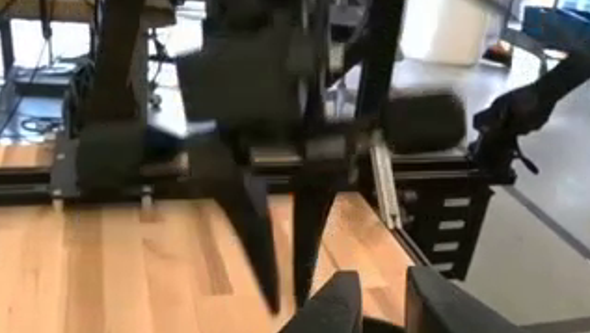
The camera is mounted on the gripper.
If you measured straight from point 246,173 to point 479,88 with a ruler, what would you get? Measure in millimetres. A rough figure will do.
approx. 4514 millimetres

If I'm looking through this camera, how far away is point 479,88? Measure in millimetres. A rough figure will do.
approx. 4538 millimetres

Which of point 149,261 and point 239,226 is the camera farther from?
point 149,261

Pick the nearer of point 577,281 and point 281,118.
point 281,118

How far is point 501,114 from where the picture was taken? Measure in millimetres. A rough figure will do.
approx. 936 millimetres

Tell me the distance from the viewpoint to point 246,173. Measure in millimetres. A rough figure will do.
approx. 295 millimetres

